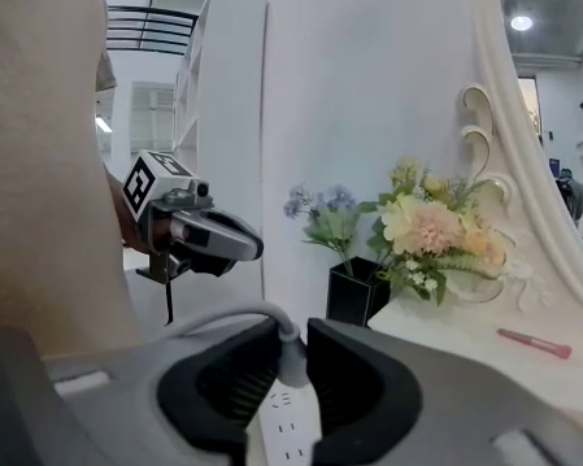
Tell me the distance from the viewpoint to the surface at [412, 306]. Give it in millimetres.
Answer: 267 millimetres
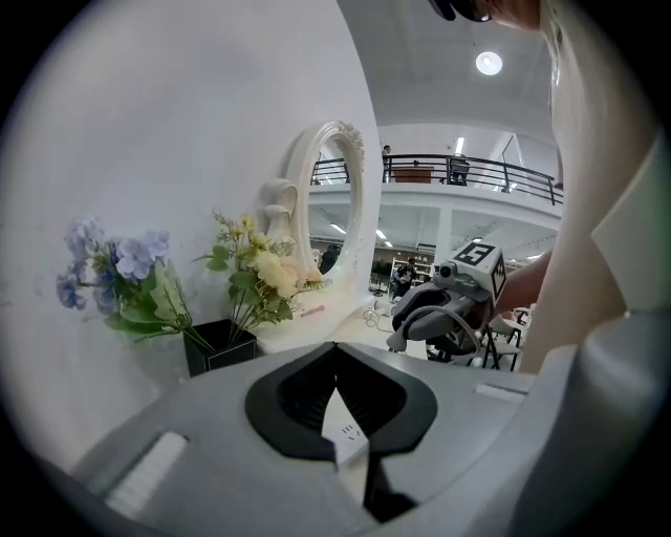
Tell me the distance from the viewpoint to the surface at [305, 326]. Give it in millimetres.
Answer: 381 millimetres
